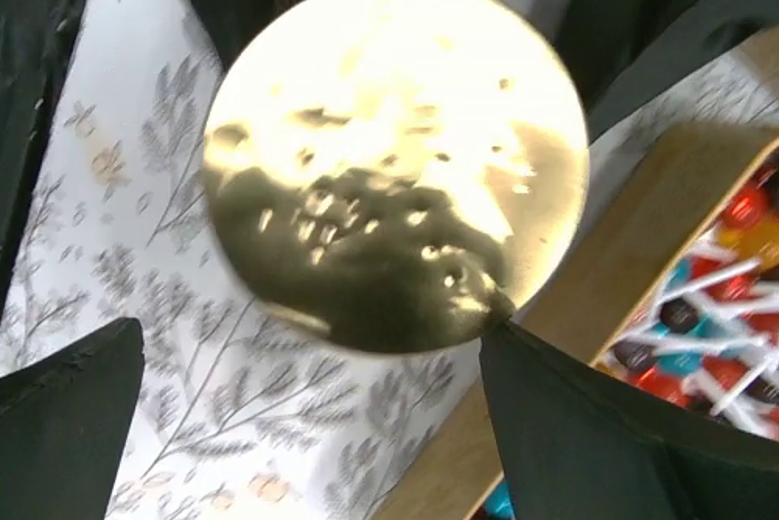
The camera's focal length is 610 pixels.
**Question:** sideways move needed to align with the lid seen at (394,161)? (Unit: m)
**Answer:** 0.017 m to the right.

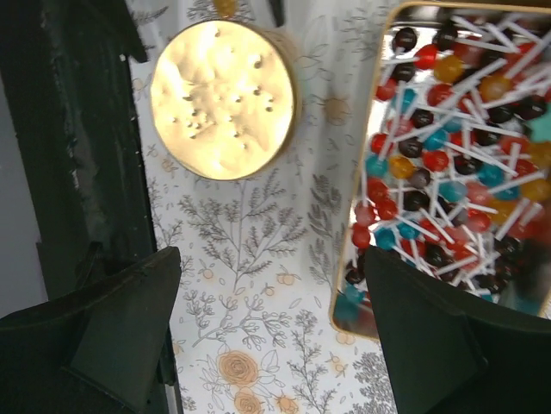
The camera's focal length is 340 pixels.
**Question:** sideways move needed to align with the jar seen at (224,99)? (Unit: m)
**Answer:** 0.026 m to the left.

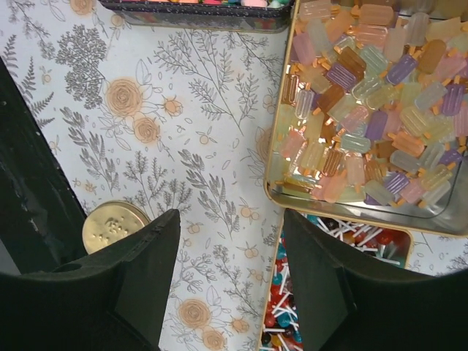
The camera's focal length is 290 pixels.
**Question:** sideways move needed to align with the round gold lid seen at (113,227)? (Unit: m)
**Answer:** 0.135 m to the left.

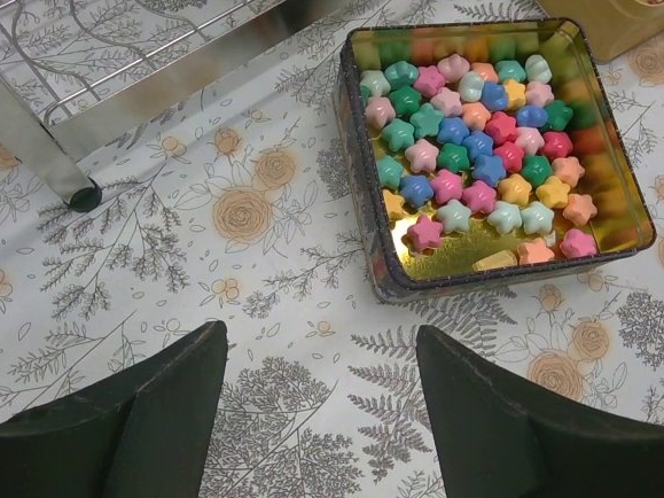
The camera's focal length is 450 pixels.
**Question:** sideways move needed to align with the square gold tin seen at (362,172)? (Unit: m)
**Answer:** 0.024 m to the right.

